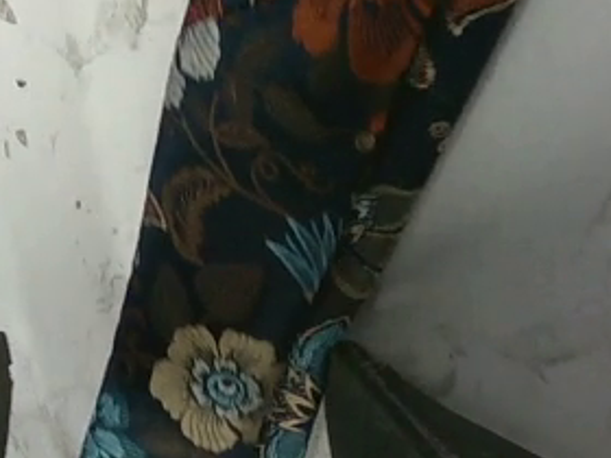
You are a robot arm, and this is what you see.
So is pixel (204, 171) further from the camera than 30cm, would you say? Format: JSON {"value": false}
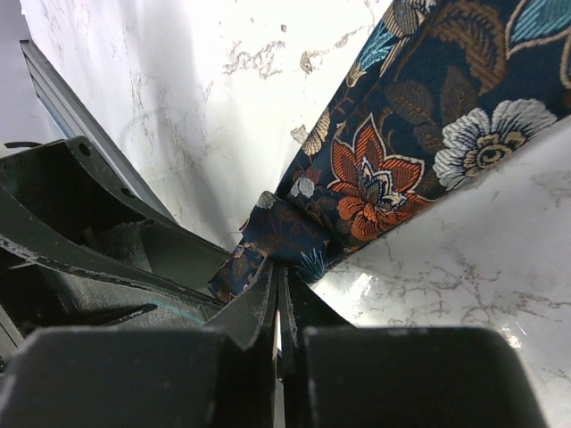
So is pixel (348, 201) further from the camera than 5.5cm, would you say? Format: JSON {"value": true}
